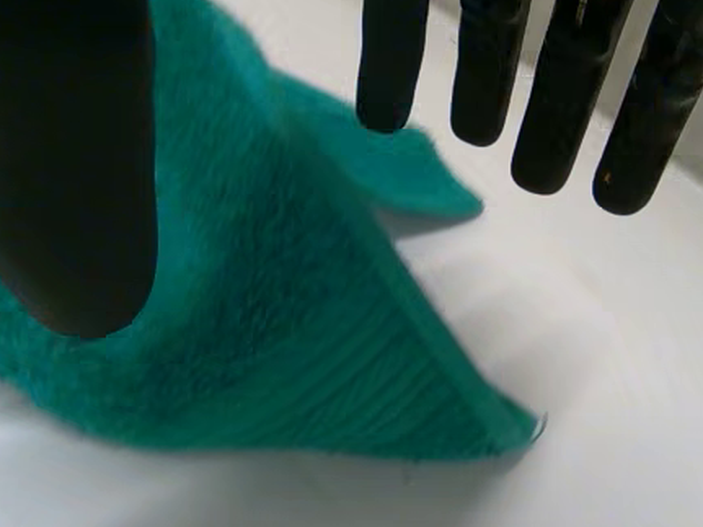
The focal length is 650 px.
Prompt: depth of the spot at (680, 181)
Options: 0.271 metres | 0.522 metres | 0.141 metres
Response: 0.522 metres

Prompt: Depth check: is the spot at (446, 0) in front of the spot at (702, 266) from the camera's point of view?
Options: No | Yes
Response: No

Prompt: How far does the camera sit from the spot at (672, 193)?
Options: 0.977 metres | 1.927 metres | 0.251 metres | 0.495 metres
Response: 0.495 metres

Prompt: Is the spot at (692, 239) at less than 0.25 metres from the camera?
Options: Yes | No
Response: No

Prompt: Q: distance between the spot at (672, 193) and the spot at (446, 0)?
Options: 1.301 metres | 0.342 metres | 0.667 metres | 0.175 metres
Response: 0.342 metres

